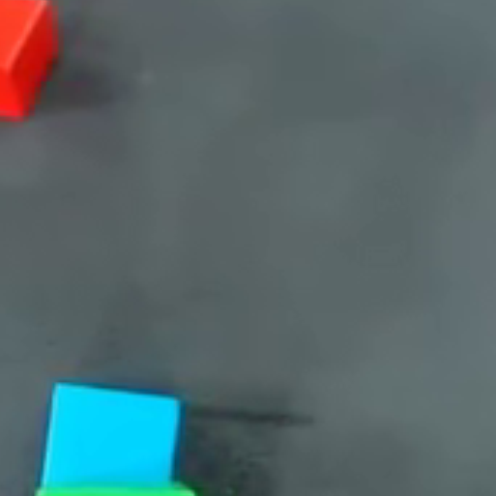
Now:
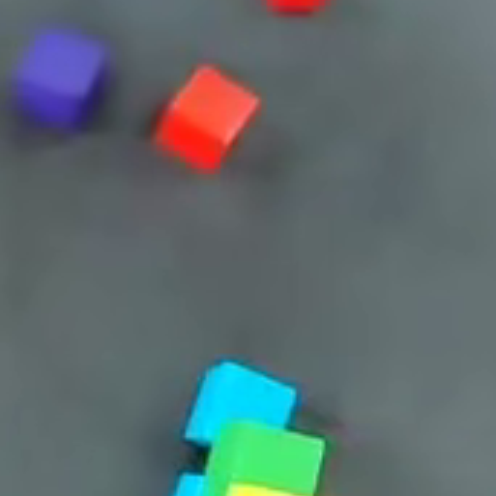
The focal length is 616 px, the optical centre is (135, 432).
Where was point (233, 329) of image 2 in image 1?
[89, 312]
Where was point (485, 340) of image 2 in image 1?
[485, 222]
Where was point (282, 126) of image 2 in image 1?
[109, 25]
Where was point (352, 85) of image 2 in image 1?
out of view
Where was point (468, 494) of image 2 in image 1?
out of view
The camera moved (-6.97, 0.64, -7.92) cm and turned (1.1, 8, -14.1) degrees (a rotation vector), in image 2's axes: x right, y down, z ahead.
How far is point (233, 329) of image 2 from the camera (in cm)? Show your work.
In image 1: (89, 312)
Lens distortion: small
With the camera's turn undone = (89, 312) rotated by (-1.1, -8, 14.1) degrees = (32, 304)
Parallax in x = 32 - 233 = -201 px
Pixels from centre = 32 - 135 = -103 px
Depth = (focal length * move right - pixels from centre * move ahead) / parallax = (616 * (-6.97) - (-103) * (-7.92)) / (-201) = (-4293.52 - 815.76) / (-201) = -5109.28 / (-201) = 25.4 cm
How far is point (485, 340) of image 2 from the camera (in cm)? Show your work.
In image 1: (485, 222)
Lens distortion: too large to triangulate
Depth by eye ~ 27.3 cm
